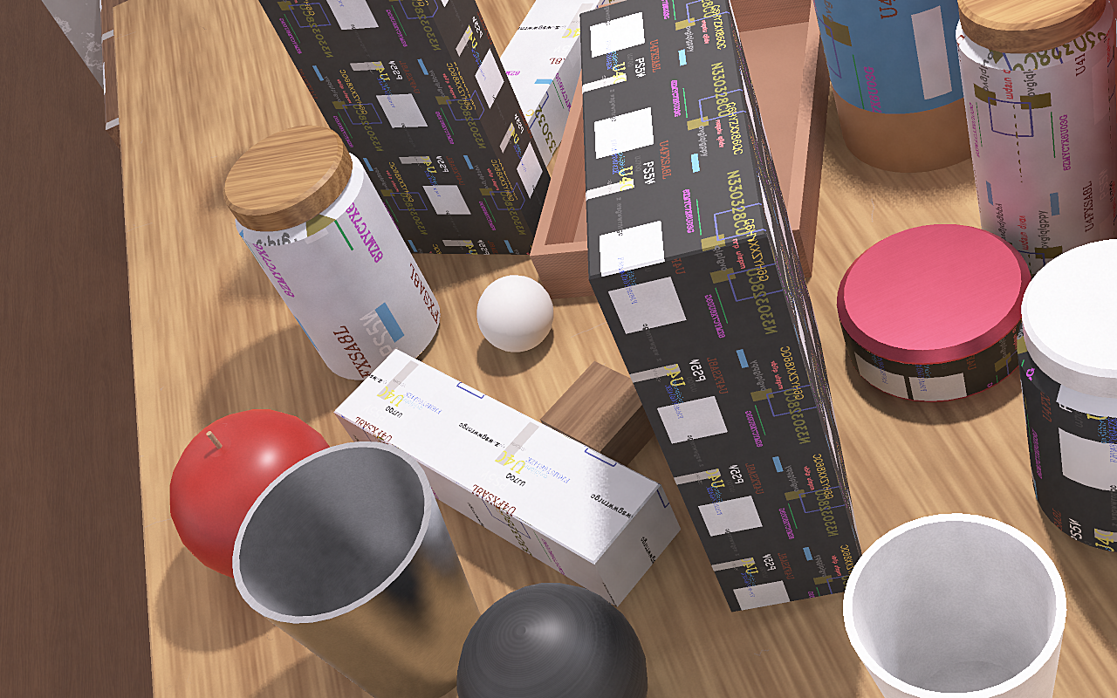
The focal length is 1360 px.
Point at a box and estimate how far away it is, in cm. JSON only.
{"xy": [517, 475], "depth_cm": 61.0}
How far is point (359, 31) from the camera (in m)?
0.670
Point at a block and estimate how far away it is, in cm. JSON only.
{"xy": [602, 414], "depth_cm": 63.6}
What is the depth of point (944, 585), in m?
0.493
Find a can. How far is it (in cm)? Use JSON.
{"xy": [934, 311], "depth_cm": 59.8}
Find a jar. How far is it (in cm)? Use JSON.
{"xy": [331, 249], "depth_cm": 66.4}
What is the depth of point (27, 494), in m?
1.890
